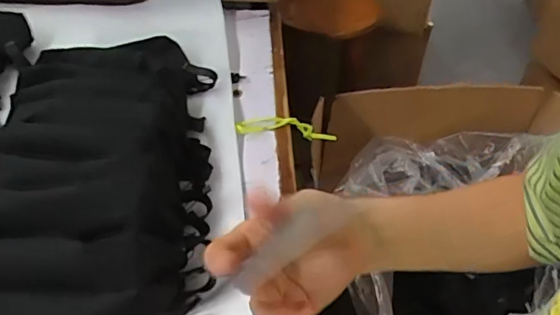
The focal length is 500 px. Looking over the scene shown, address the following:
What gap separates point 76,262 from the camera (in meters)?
0.397

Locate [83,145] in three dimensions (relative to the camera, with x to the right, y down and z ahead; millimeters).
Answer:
(-184, -11, 475)

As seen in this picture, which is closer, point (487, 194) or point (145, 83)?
point (487, 194)

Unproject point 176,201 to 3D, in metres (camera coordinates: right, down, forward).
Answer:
(-0.100, 0.043, 0.481)

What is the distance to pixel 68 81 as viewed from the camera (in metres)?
0.557

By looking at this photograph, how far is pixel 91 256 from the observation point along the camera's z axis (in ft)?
1.313

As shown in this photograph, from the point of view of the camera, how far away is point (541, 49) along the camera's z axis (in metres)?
1.677

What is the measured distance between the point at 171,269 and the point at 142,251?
3.4cm

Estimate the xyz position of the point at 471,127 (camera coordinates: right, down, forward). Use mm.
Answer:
(419, -64, 1073)

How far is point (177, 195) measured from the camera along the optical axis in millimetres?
494

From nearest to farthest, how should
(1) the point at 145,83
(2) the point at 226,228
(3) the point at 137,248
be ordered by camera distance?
(3) the point at 137,248, (2) the point at 226,228, (1) the point at 145,83

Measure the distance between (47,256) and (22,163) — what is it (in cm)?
10.6

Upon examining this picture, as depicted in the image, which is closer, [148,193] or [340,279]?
[340,279]

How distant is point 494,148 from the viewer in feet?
3.459

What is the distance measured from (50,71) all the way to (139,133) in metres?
0.176

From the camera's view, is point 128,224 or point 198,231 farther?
point 198,231

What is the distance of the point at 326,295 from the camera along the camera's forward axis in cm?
30.9

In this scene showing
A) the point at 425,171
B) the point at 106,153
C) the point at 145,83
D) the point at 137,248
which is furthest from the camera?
the point at 425,171

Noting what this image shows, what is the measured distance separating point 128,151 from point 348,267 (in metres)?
0.234

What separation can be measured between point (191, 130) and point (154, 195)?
7.04 inches

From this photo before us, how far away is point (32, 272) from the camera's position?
1.283 ft

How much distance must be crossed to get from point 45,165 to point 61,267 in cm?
10.9

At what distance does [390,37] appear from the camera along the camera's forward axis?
5.078 feet
